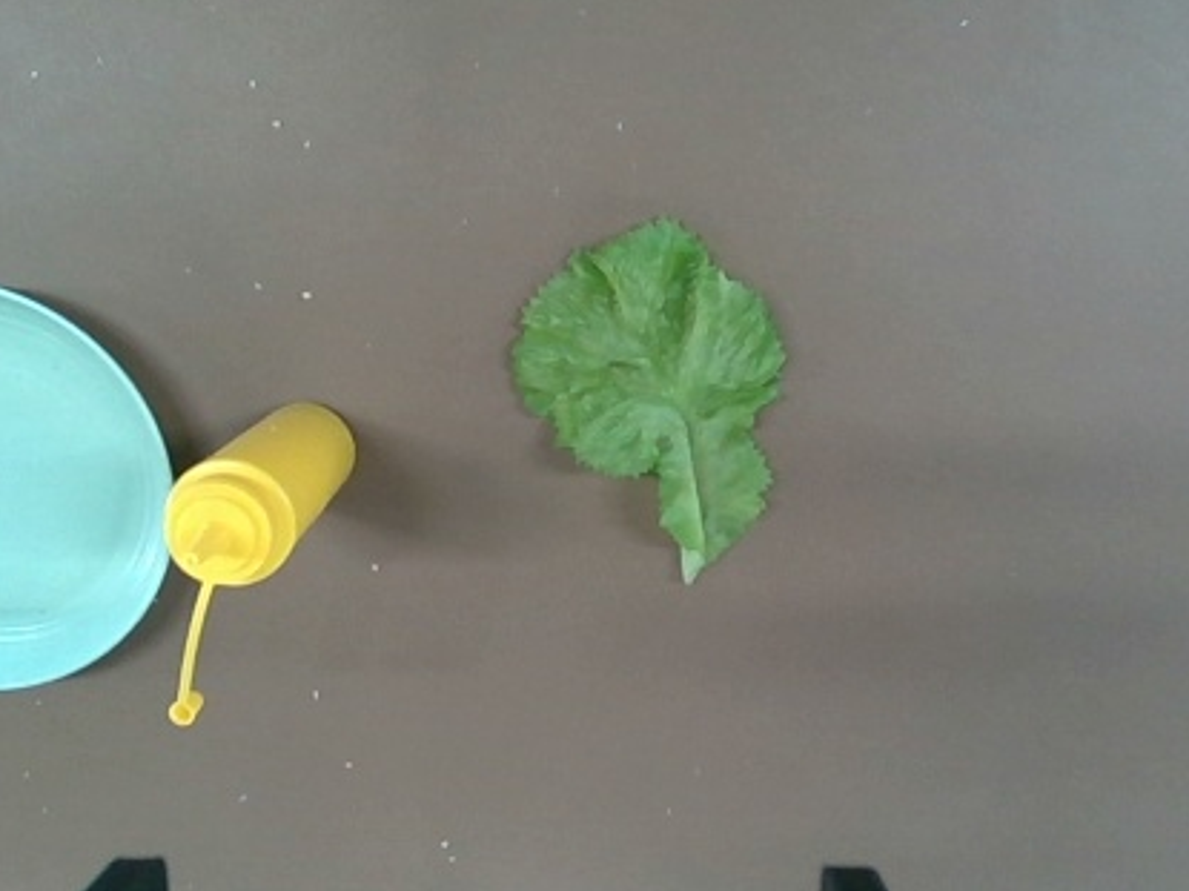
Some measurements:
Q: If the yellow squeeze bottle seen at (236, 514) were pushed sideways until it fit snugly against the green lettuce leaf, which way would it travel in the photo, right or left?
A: Right
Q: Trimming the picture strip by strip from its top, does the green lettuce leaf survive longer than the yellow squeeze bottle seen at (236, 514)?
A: No
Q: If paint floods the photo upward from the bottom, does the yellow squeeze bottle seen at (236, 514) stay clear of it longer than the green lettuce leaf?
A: No
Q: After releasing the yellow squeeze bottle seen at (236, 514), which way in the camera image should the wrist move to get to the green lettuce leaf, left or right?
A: Right
